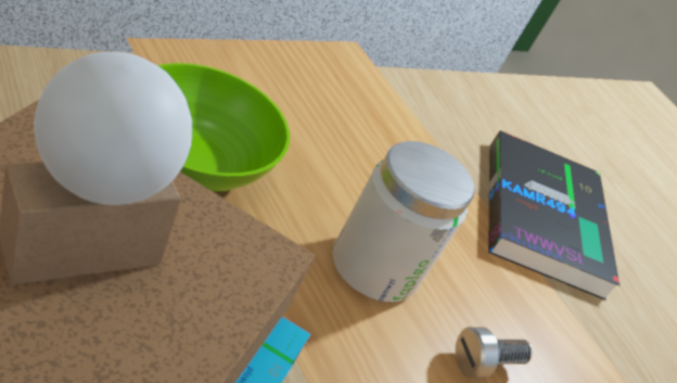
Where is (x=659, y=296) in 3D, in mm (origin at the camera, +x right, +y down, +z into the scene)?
(312, 102, 743)

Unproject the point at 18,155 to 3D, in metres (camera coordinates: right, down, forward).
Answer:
(-0.176, -0.020, 0.415)

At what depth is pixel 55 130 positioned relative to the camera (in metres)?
0.30

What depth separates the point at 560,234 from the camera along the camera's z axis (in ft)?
2.35

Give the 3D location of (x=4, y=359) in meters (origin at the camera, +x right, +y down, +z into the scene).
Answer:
(-0.146, 0.073, 0.326)

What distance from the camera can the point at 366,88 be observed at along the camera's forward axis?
82.5 cm

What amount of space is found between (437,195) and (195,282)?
20.7 cm

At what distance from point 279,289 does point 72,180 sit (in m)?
0.14

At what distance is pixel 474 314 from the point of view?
24.80 inches

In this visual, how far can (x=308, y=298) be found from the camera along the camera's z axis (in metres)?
0.57

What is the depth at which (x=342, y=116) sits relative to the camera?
2.524 feet

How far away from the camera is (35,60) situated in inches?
25.98

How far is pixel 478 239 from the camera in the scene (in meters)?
0.70

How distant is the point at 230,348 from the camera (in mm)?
374
